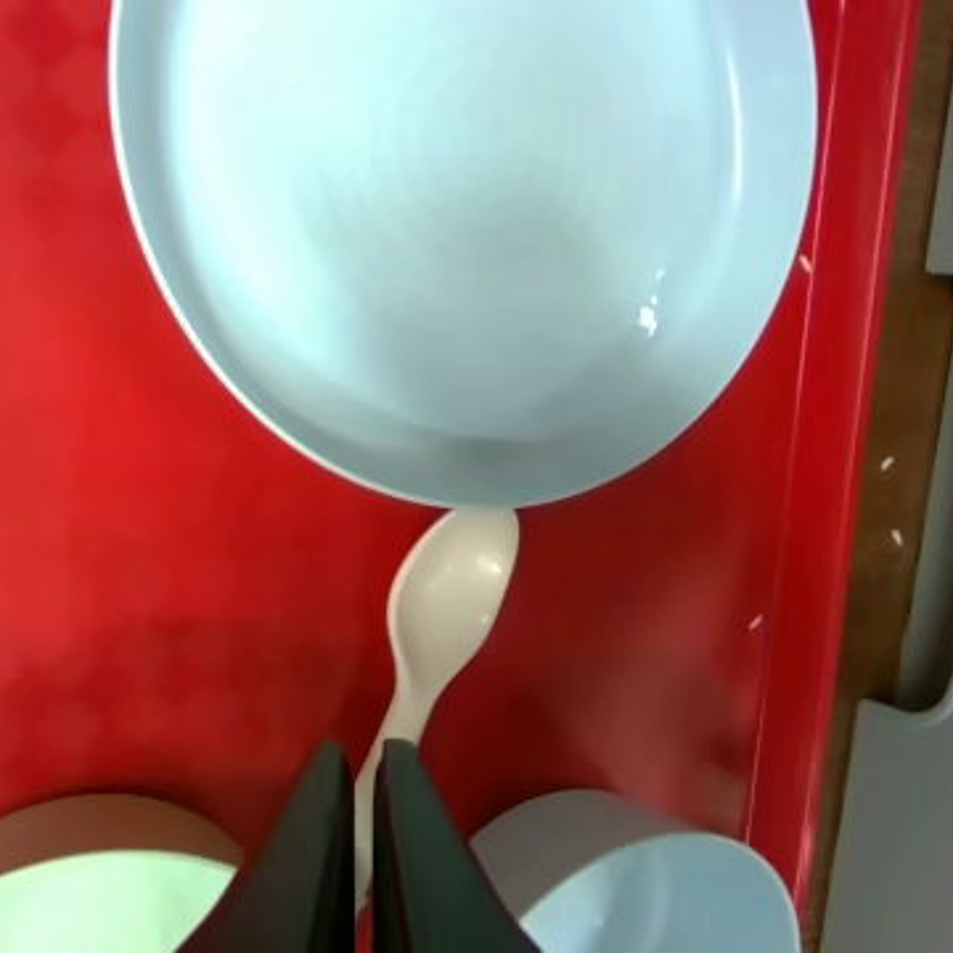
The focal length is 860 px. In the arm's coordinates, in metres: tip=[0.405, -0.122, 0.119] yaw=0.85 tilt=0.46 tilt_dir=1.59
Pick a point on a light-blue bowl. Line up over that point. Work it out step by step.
Light-blue bowl: at (467, 194)
Spot straight below the gripper: (194, 540)
Error right in the picture ≈ 0.071 m
Error up in the picture ≈ 0.086 m
Picture right, in the arm's axes = (cos(yaw), sin(yaw)) = (cos(0.85), sin(0.85)) = (0.660, 0.751)
Picture up, in the arm's axes = (-sin(yaw), cos(yaw)) = (-0.751, 0.660)
Move = error right × picture right + error up × picture up = 0.071 × (0.660, 0.751) + 0.086 × (-0.751, 0.660) = (-0.018, 0.110) m
Goal = tip + move = (0.405, -0.122) + (-0.018, 0.110) = (0.387, -0.012) m
Length of the move = √((-0.018)² + 0.110²) = 0.111 m
Lined up already (within 0.02 m)? 0.111 ≥ 0.02, so no
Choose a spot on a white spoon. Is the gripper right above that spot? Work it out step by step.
White spoon: at (456, 570)
Spot straight below the gripper: (194, 540)
Error right in the picture ≈ 0.067 m
Error up in the picture ≈ -0.011 m
Picture right, in the arm's axes = (cos(yaw), sin(yaw)) = (cos(0.85), sin(0.85)) = (0.660, 0.751)
Picture up, in the arm's axes = (-sin(yaw), cos(yaw)) = (-0.751, 0.660)
Move = error right × picture right + error up × picture up = 0.067 × (0.660, 0.751) + (-0.011) × (-0.751, 0.660) = (0.052, 0.043) m
Goal = tip + move = (0.405, -0.122) + (0.052, 0.043) = (0.457, -0.079) m
Length of the move = √(0.052² + 0.043²) = 0.067 m
Lined up (within 0.02 m)? 0.067 ≥ 0.02, so no
